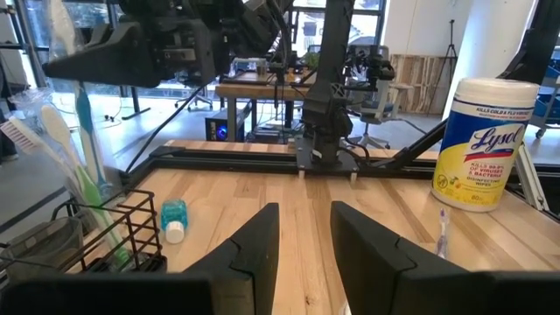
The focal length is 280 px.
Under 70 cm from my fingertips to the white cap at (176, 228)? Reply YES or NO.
YES

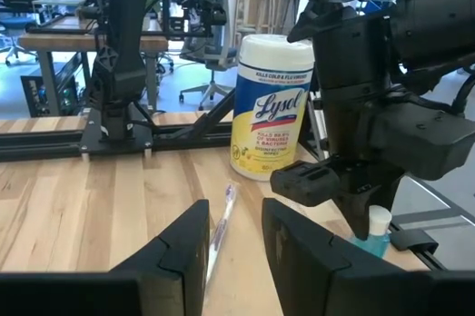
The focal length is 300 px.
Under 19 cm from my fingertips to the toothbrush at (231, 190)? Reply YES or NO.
NO

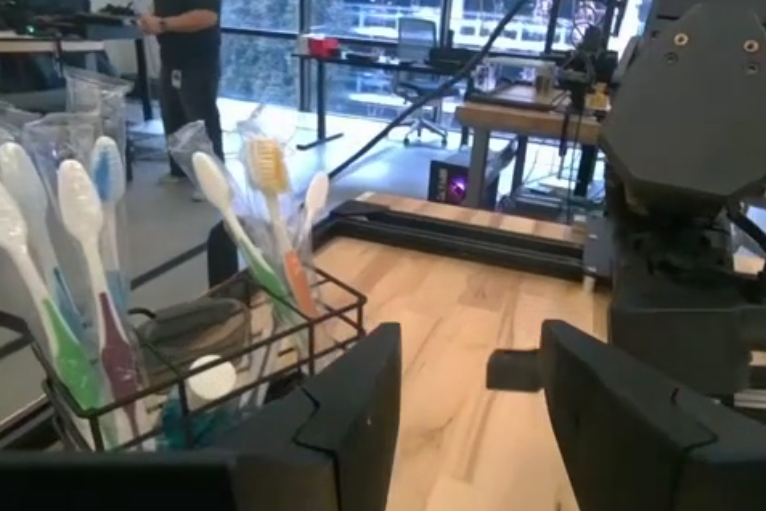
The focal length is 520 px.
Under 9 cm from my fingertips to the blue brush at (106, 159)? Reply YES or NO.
NO

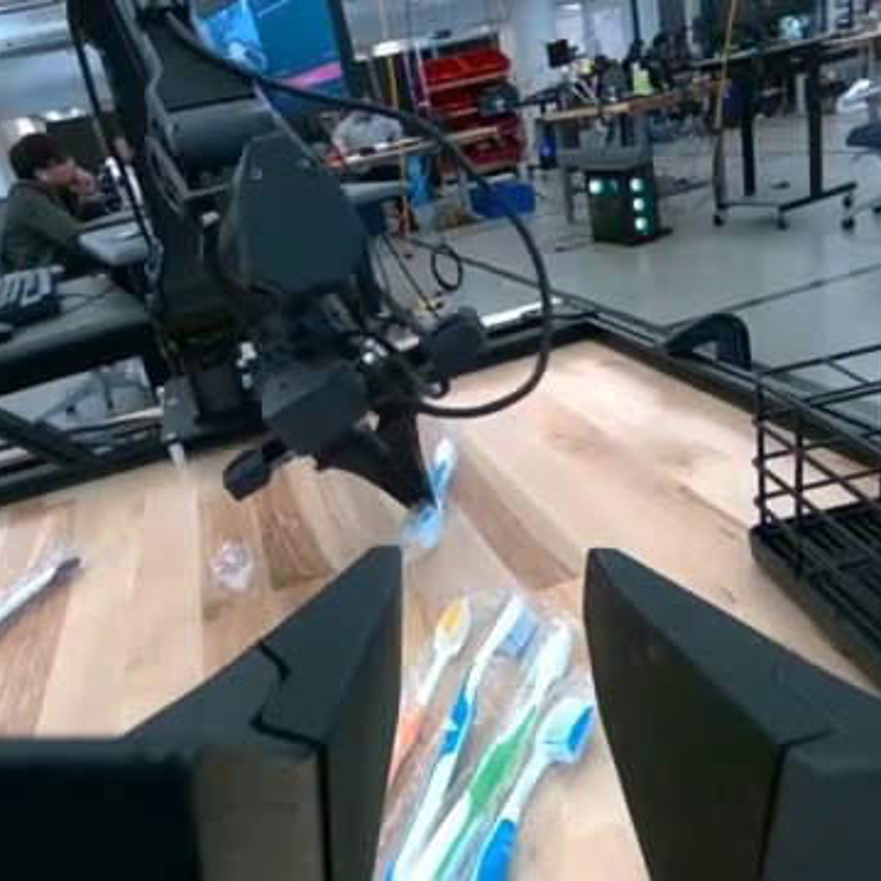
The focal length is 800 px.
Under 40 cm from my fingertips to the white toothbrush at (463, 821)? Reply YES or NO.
YES

